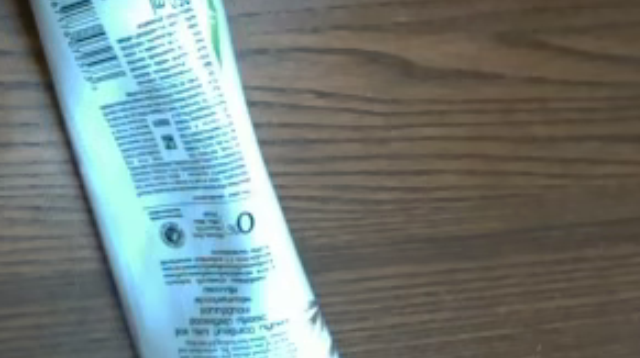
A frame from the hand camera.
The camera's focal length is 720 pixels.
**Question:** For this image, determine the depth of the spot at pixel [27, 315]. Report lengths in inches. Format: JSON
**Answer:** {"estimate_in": 8.4}

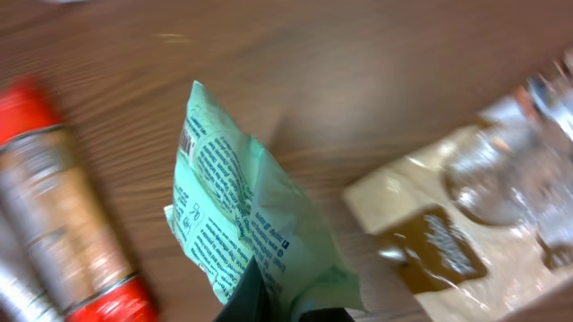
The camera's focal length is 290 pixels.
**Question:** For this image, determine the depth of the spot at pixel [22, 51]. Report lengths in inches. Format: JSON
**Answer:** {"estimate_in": 13.3}

